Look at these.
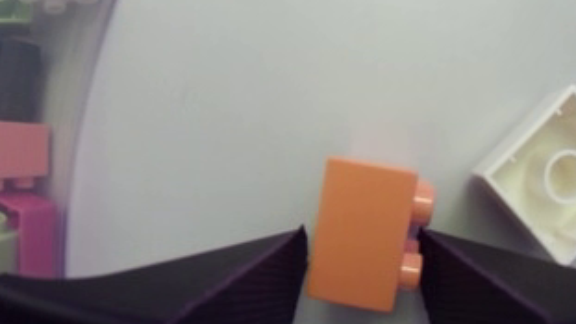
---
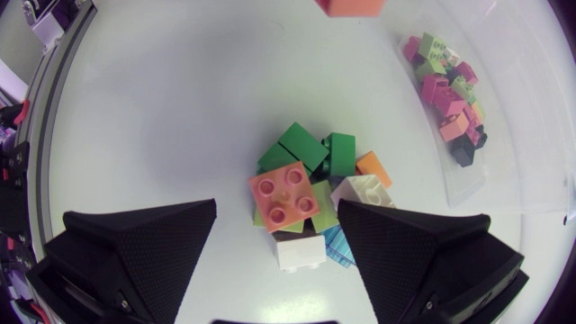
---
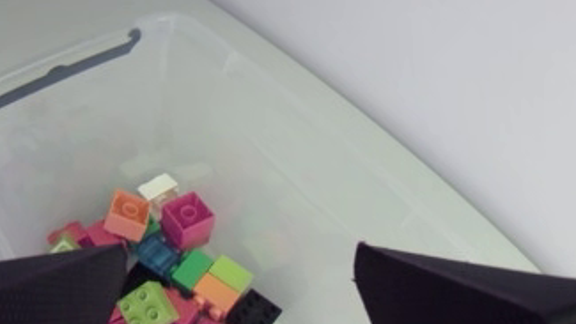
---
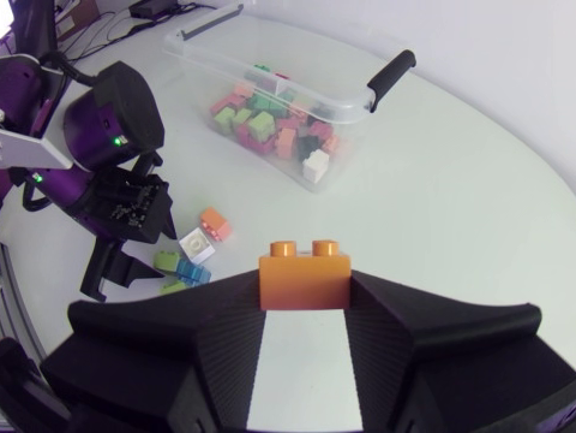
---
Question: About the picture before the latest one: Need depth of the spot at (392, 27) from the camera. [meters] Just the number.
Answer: 0.443

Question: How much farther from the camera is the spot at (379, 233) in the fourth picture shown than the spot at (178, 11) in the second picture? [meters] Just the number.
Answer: 0.141

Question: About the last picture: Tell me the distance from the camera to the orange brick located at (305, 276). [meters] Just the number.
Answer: 0.093

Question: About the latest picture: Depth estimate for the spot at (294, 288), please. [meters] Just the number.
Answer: 0.093

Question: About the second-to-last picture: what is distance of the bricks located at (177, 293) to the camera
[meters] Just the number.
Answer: 0.285

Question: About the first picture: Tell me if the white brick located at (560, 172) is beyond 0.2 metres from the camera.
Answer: no

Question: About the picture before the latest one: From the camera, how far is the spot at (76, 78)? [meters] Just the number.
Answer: 0.237

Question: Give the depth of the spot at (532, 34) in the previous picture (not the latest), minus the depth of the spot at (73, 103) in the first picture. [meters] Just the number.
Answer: 0.193

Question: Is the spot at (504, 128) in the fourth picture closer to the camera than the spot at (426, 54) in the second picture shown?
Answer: no

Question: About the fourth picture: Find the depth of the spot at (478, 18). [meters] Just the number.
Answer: 0.318

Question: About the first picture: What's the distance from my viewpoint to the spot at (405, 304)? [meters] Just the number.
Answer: 0.114

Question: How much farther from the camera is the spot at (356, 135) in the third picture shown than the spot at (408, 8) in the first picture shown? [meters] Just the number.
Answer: 0.376

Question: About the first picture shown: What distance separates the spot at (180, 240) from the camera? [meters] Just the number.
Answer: 0.132

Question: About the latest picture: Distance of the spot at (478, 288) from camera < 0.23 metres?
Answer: no

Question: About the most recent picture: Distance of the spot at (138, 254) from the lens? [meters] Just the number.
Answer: 0.331

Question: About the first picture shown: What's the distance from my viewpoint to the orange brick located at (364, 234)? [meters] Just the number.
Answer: 0.092

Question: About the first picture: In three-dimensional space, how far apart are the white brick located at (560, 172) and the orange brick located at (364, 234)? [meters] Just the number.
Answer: 0.050

